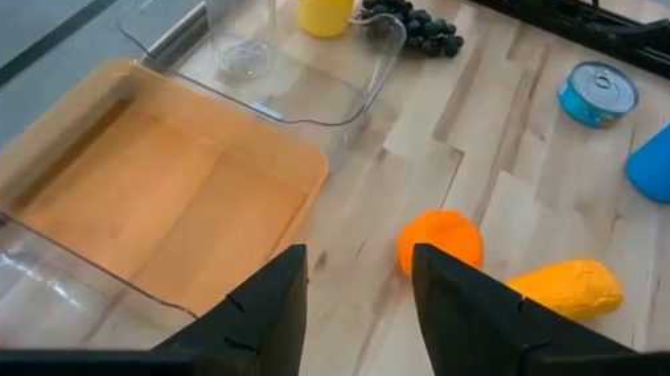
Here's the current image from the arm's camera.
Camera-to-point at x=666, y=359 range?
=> 0.039 m
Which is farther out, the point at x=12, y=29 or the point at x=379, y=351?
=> The point at x=12, y=29
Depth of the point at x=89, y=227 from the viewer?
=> 0.398 m
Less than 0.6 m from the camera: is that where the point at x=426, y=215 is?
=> Yes
